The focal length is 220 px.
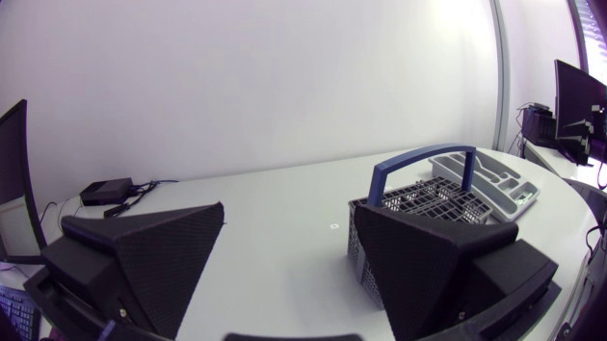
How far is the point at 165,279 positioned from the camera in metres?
0.054

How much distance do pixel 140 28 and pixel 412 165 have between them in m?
1.120

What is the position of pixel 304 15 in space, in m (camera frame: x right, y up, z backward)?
(0.011, 0.529, -0.615)

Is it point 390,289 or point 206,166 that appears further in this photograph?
point 206,166

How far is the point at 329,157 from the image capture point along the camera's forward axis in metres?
0.838

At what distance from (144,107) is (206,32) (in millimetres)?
347

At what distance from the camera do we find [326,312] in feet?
0.908

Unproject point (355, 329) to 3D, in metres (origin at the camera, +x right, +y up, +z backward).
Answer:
(0.075, -0.226, -0.242)

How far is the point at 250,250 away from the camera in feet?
1.354

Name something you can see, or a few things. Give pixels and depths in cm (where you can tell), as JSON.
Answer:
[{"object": "basket", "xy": [416, 193], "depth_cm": 34.5}, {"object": "organizer", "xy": [494, 184]}]

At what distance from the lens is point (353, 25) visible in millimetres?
660

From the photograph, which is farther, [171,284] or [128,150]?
[128,150]

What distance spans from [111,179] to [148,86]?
1.463 feet

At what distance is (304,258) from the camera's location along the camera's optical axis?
389 millimetres

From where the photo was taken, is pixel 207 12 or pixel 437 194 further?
pixel 207 12

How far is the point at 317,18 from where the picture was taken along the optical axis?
627mm

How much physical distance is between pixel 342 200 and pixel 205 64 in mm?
607

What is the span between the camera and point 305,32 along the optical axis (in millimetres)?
640
